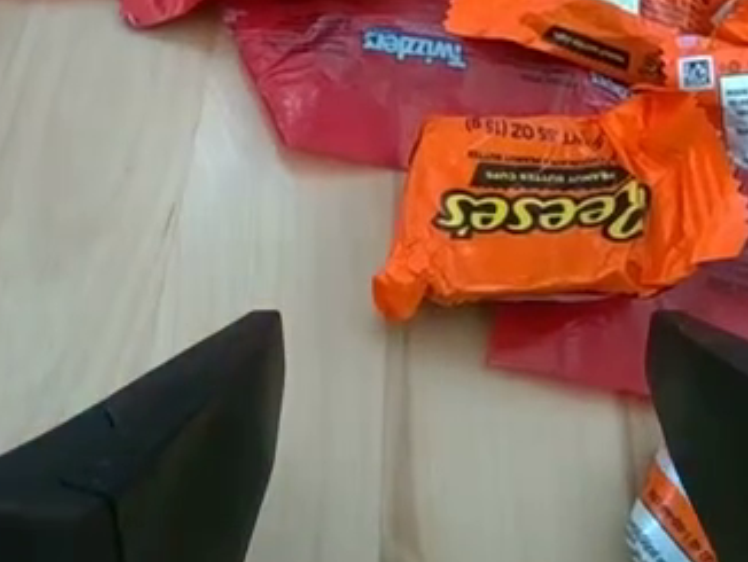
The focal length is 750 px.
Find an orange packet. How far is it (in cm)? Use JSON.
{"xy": [558, 207], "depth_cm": 15.4}
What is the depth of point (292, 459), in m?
0.14
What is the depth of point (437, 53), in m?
0.18
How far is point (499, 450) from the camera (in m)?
0.14
